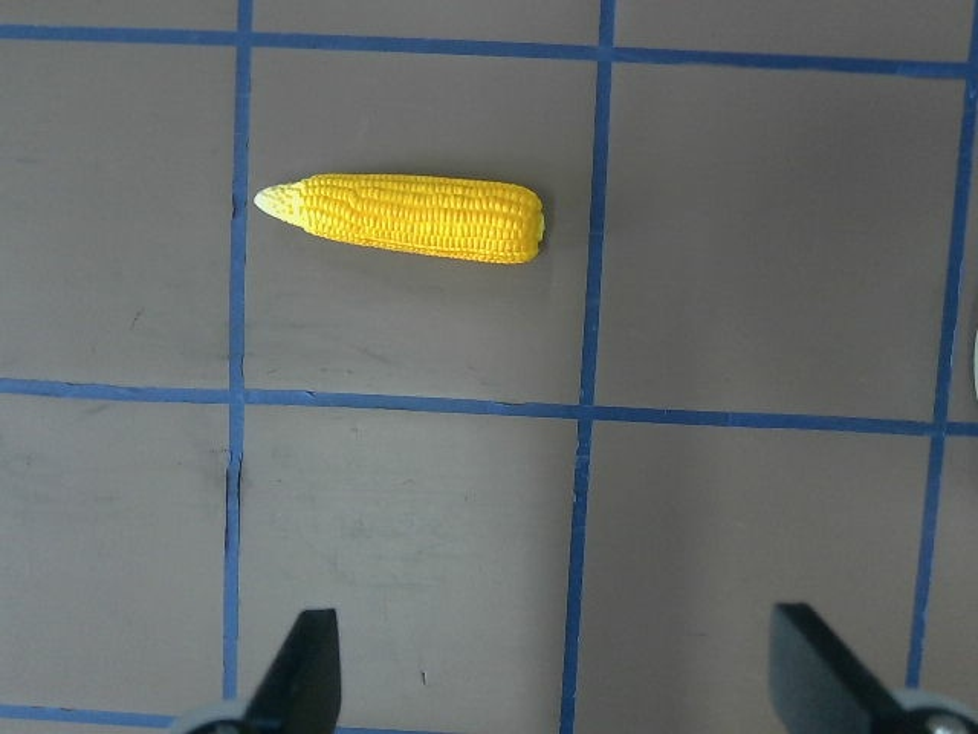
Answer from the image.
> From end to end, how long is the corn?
Around 18.3 cm, longest side.
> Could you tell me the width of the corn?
About 4.7 cm, judging by the image.
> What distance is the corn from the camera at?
The corn sits about 43.1 cm away.
